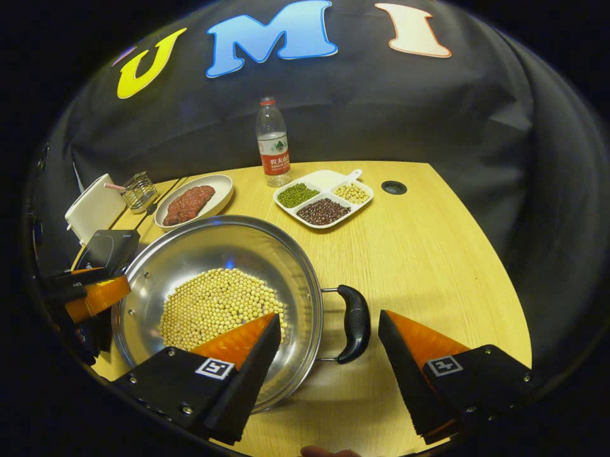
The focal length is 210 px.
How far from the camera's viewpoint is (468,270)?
0.212 m

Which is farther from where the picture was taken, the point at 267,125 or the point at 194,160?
the point at 194,160

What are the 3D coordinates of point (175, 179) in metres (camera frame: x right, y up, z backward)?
(-0.469, 0.200, -0.608)

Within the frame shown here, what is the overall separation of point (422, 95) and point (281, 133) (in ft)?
1.190

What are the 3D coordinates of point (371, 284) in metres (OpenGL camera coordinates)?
(0.081, -0.079, -0.233)

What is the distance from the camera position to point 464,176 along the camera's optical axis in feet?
1.420

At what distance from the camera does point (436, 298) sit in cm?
19.6

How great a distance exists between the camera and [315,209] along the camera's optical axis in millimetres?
350

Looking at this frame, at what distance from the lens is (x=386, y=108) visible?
39.0 cm

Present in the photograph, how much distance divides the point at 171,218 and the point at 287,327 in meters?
0.364

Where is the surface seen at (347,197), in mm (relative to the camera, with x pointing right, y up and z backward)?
(77, 66, -362)

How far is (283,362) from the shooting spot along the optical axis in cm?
16.0

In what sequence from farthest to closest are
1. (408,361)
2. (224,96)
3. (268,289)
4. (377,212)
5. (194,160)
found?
1. (194,160)
2. (224,96)
3. (377,212)
4. (268,289)
5. (408,361)

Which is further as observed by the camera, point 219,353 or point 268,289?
point 268,289

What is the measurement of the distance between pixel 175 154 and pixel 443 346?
775mm

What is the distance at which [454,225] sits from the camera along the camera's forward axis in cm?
28.1

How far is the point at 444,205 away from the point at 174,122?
0.761 metres

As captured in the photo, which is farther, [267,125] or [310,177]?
[310,177]

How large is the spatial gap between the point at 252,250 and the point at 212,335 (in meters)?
0.135

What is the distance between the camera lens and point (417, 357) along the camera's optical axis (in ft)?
0.237

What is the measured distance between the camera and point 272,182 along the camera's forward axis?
1.470ft

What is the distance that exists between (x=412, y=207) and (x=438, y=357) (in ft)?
1.056

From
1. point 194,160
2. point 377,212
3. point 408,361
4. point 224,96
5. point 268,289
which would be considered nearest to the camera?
point 408,361
